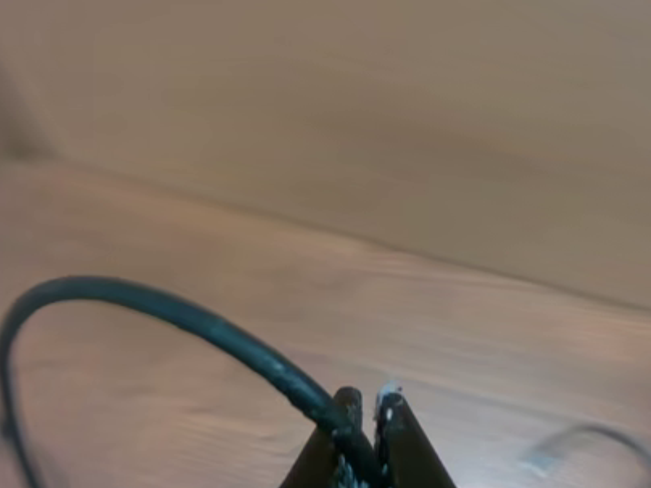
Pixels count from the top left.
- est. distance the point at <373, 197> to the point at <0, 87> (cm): 48
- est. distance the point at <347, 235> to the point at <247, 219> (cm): 13
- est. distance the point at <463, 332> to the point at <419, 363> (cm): 7
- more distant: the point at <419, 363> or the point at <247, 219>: point at <247, 219>
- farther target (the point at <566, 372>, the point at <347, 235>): point at <347, 235>
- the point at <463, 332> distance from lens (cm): 61
